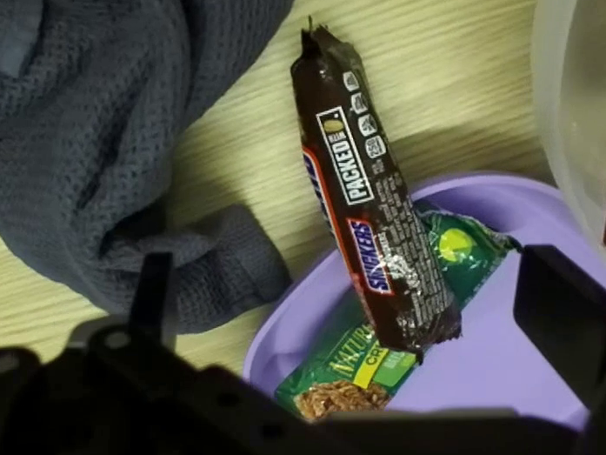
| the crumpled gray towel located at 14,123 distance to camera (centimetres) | 26 |
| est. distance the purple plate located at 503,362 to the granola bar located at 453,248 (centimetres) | 9 |
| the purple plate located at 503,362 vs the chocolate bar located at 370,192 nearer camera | chocolate bar |
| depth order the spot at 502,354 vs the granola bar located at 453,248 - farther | spot at 502,354 |
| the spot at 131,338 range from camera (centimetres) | 11 |
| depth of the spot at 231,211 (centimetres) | 29 |
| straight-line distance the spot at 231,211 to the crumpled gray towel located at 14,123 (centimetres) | 10 |
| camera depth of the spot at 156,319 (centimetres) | 12 |
